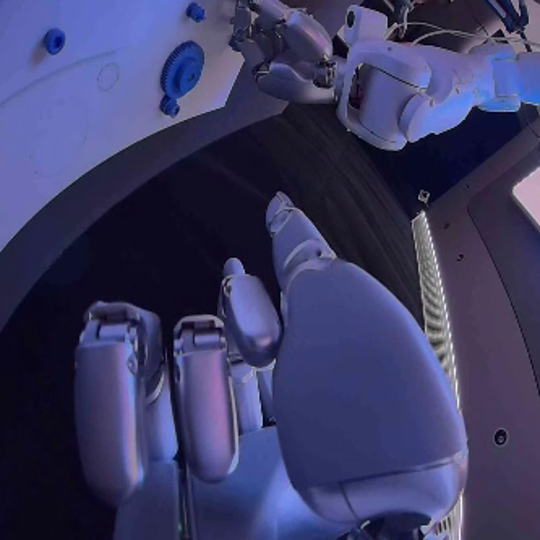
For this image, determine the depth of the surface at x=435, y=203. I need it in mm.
2335 millimetres.
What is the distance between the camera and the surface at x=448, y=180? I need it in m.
2.202 metres.
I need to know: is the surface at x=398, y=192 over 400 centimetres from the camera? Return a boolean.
False
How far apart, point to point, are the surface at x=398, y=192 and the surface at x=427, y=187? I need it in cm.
41.6 centimetres.
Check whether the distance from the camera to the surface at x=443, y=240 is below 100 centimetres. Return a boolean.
False
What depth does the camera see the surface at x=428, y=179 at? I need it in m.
2.295 metres.
